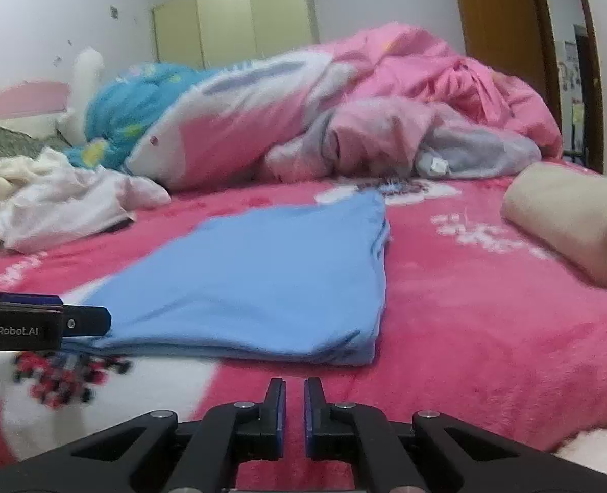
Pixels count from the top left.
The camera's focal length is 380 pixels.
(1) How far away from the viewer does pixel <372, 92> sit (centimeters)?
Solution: 86.1
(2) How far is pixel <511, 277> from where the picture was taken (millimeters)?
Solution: 235
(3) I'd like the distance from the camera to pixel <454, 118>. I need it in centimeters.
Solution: 72.6
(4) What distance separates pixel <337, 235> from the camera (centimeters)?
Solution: 31.0
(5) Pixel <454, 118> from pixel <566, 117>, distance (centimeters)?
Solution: 287.1
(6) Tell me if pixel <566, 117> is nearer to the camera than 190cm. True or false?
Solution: false
